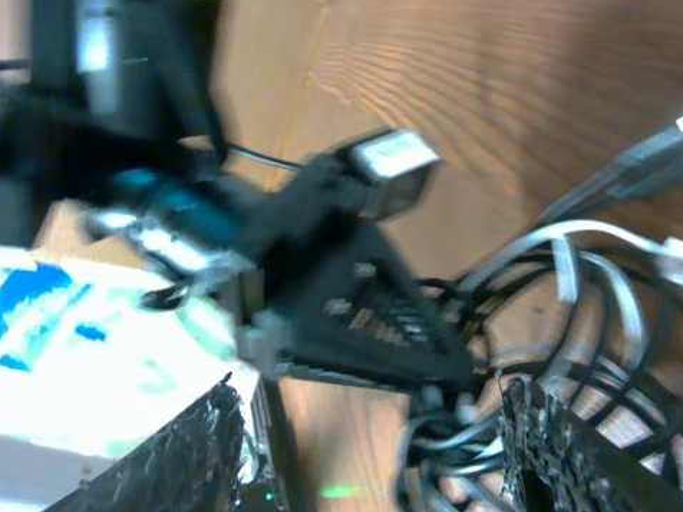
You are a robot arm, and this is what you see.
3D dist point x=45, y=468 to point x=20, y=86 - 34.4 centimeters
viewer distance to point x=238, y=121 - 88.0 centimeters
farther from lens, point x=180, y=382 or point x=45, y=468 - point x=180, y=382
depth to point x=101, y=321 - 97.7 centimeters
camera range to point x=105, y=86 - 17.7 centimeters
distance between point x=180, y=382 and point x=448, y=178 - 92.8 centimeters
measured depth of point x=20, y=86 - 18.2 centimeters
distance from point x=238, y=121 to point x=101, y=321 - 50.2 centimeters
